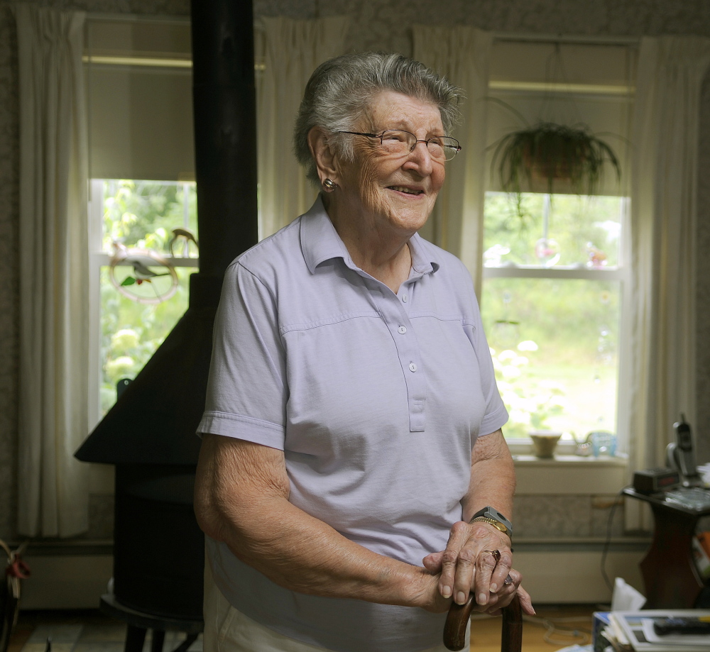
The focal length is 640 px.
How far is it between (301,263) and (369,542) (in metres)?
0.46

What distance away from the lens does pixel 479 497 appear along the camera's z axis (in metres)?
1.13

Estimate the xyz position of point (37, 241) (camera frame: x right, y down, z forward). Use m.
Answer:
(-1.46, -0.39, 2.96)

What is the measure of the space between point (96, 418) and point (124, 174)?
123cm

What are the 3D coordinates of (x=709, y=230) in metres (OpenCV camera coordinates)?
(1.85, -0.50, 3.34)

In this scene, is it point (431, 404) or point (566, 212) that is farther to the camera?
point (566, 212)

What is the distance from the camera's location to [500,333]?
3.40 meters

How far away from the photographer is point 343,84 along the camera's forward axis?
1056mm

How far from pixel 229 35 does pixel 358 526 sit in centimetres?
177

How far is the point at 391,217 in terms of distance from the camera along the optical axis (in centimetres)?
104

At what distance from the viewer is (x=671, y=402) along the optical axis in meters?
3.20

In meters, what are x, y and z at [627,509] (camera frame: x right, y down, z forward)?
(1.37, 0.92, 3.22)

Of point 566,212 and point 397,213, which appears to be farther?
point 566,212

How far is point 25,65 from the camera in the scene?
292cm

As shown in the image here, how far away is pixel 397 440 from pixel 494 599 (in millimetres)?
271

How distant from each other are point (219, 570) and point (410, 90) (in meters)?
0.86

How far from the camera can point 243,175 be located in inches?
83.3

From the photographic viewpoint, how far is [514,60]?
3.23m

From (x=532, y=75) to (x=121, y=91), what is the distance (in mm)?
2042

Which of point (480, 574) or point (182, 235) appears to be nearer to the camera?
point (480, 574)

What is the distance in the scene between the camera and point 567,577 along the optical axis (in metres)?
3.25
